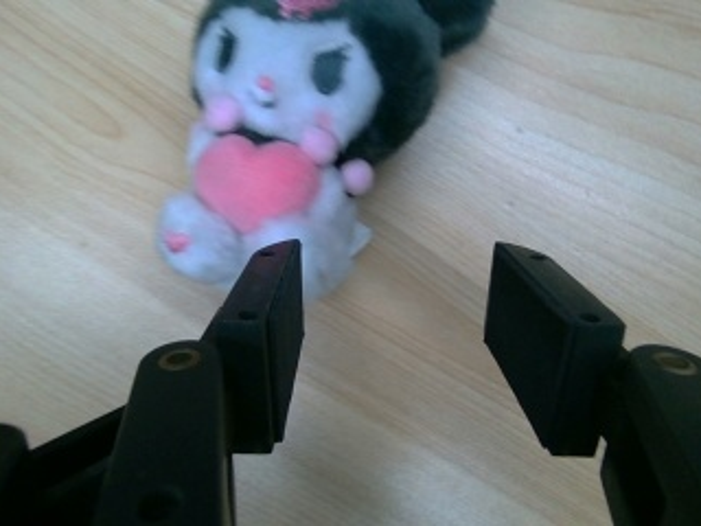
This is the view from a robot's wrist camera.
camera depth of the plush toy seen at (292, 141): 13.2cm
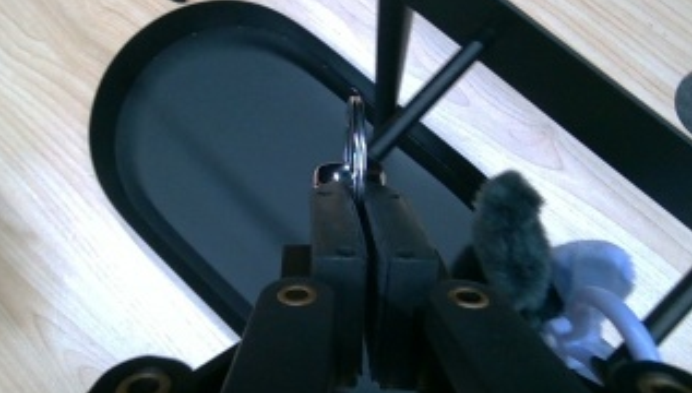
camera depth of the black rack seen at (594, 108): 10.1cm
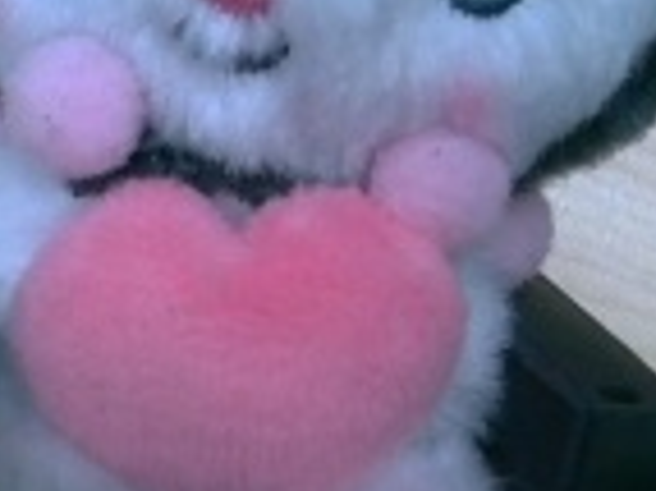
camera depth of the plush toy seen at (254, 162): 8.1cm
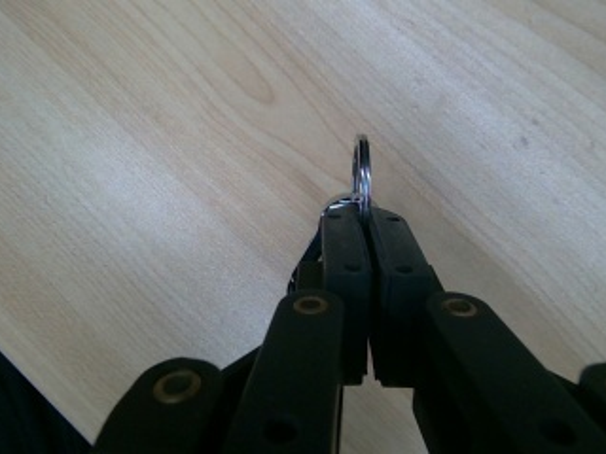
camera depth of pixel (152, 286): 14.8cm
